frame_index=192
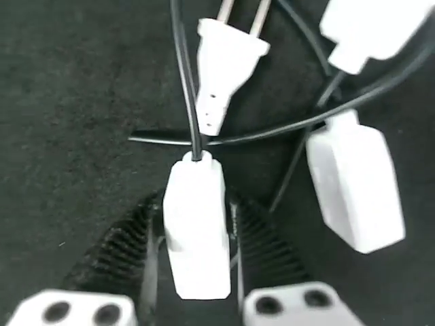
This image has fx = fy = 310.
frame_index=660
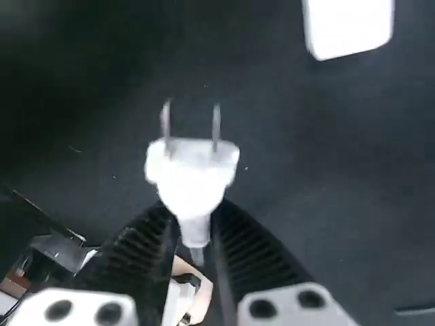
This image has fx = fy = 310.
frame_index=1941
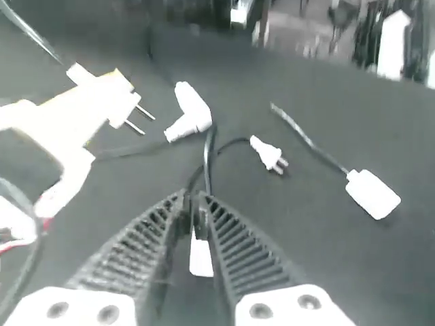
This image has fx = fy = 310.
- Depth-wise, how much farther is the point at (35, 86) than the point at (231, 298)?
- 33.6 centimetres
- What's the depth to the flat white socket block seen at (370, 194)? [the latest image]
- 34.6 centimetres
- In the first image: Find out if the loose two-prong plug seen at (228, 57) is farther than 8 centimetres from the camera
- yes
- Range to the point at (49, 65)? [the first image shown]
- 12.1 centimetres
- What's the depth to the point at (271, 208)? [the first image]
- 15.0 centimetres
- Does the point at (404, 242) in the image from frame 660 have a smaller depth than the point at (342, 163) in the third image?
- yes
